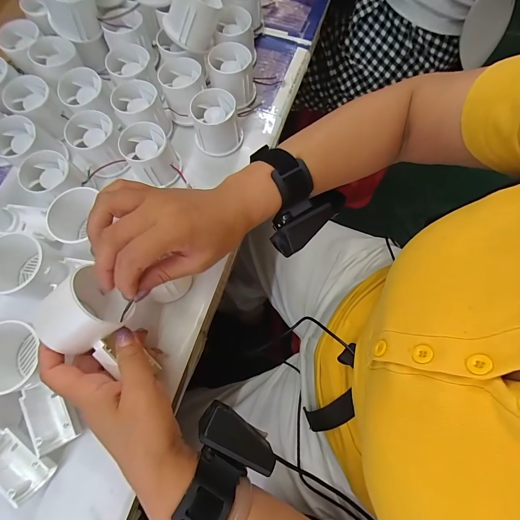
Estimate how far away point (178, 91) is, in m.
0.333
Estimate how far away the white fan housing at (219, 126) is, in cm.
34.6
